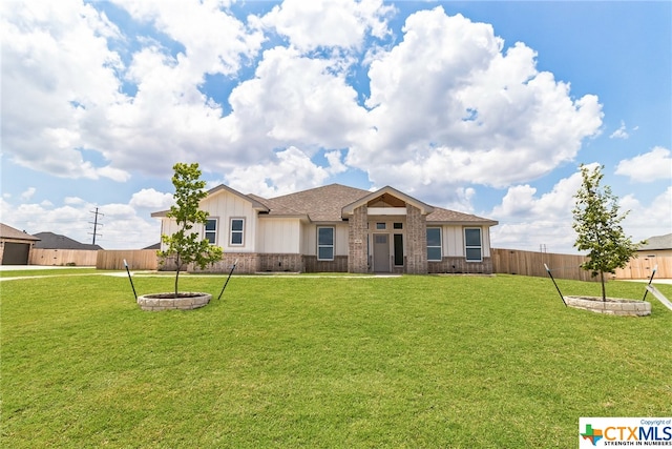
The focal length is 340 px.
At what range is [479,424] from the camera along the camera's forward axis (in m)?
4.52

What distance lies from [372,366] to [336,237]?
1531 centimetres

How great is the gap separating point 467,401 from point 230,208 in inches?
662

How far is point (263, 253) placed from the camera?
1978cm

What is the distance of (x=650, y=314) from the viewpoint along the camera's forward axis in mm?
9492

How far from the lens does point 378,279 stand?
1484 cm

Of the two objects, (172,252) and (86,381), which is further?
(172,252)

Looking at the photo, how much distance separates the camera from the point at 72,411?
16.0ft

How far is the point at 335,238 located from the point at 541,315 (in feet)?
44.3

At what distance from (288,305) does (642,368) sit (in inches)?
312

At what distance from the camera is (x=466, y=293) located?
37.8ft

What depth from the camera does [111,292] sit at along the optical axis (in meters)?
11.6

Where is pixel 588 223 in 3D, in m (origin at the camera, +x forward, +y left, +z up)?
(10.55, -7.88, 0.03)

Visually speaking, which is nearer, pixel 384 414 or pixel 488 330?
pixel 384 414

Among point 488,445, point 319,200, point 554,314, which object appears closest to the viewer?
point 488,445

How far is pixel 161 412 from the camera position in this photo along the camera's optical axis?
482 centimetres

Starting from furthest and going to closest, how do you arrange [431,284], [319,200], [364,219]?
[319,200] → [364,219] → [431,284]

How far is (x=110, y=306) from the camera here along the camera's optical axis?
31.8ft

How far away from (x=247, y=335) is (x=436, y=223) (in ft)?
51.0

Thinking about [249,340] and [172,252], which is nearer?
[249,340]

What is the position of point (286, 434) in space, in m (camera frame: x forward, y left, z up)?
(4.31, 0.64, -2.68)

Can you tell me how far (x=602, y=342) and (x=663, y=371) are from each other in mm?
1283

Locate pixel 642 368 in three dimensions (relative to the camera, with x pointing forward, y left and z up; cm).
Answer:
(618, -560, -263)
